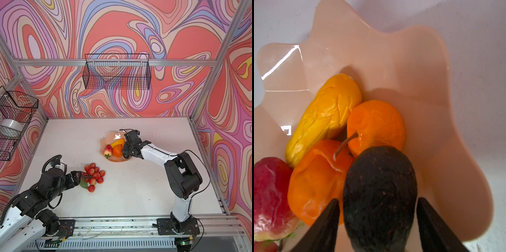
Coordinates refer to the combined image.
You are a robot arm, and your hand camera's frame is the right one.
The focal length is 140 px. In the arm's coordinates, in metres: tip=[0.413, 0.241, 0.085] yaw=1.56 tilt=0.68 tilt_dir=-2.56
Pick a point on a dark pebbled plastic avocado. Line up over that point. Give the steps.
Dark pebbled plastic avocado: pixel (379, 187)
Spot straight below the gripper: (375, 205)
Gap right in the image ≈ 0.009 m
Gap up in the image ≈ 0.016 m
Image right, in the arm's axes = (cos(yaw), sin(yaw)) = (cos(1.56), sin(1.56)) = (0.011, 1.000)
Image up, in the arm's axes = (-sin(yaw), cos(yaw)) = (-1.000, 0.011)
Move = gap right × image right + gap up × image up = 0.009 × (0.011, 1.000) + 0.016 × (-1.000, 0.011) = (-0.016, 0.009) m
Target = tip + move = (0.413, 0.241) + (-0.016, 0.009) = (0.397, 0.250) m
Length of the move = √((-0.016)² + 0.009²) = 0.018 m
Lined up to begin with (within 0.02 m)? 0.018 < 0.02, so yes
